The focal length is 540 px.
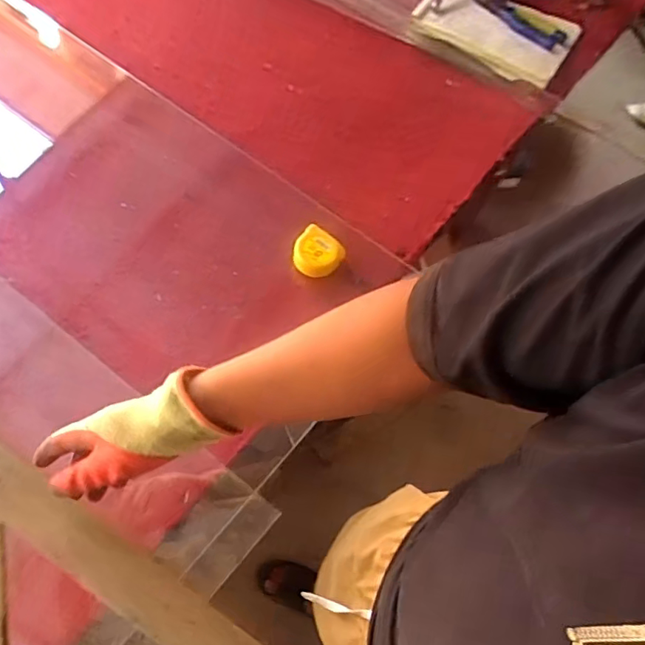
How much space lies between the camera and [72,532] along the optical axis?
48.6cm

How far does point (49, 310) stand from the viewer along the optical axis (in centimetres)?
77.2

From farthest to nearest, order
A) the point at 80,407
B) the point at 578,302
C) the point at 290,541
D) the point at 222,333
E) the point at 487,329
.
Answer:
the point at 290,541
the point at 222,333
the point at 80,407
the point at 487,329
the point at 578,302

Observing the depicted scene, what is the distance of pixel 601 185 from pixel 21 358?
2582 millimetres

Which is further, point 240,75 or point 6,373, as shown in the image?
point 240,75

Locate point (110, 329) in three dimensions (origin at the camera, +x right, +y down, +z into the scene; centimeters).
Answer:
(-32.4, 1.2, 77.2)

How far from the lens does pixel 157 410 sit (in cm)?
46.8

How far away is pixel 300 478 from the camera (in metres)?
1.538

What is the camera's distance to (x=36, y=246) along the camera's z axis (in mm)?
827

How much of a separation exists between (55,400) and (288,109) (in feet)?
2.181

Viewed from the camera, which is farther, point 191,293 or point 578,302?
point 191,293

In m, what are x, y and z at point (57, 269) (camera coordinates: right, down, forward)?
(-0.428, -0.083, 0.820)

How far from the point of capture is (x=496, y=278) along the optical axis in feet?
1.295

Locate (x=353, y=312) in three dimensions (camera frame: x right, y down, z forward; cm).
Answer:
(1.9, -0.4, 46.8)

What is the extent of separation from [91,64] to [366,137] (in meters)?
0.560

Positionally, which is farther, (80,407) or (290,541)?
(290,541)

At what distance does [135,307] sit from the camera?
796 mm

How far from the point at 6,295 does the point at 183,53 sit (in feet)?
1.929

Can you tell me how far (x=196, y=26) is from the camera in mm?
1124

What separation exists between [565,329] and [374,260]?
0.576 metres

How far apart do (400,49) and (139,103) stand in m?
0.509

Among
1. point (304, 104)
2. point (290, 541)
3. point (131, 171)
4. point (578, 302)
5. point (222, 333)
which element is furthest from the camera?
point (290, 541)

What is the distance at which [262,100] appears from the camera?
41.73 inches
